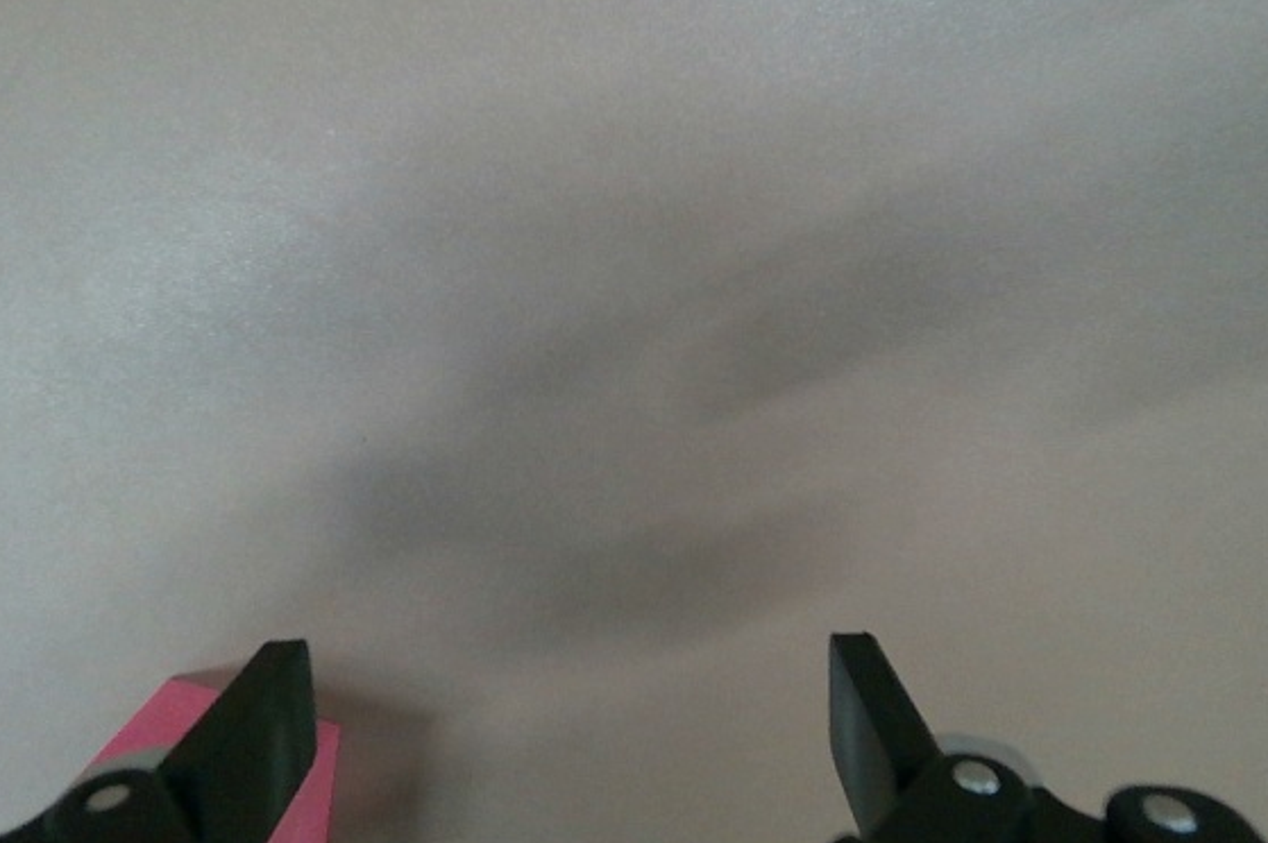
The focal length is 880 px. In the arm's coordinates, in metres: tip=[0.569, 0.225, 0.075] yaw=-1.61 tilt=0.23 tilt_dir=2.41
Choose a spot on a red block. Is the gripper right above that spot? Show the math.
Red block: pixel (305, 823)
Spot straight below the gripper: (634, 459)
Gap right in the image ~ -0.098 m
Gap up in the image ~ -0.117 m
Image right, in the arm's axes = (cos(yaw), sin(yaw)) = (cos(-1.61), sin(-1.61)) = (-0.039, -0.999)
Image up, in the arm's axes = (-sin(yaw), cos(yaw)) = (0.999, -0.039)
Move = gap right * image right + gap up * image up = -0.098 * (-0.039, -0.999) + (-0.117) * (0.999, -0.039) = (-0.113, 0.102) m
New position = tip + move = (0.569, 0.225) + (-0.113, 0.102) = (0.456, 0.327) m
Length of the move = sqrt((-0.113)**2 + 0.102**2) = 0.152 m
Lined up (within 0.02 m)? 0.152 >= 0.02, so no
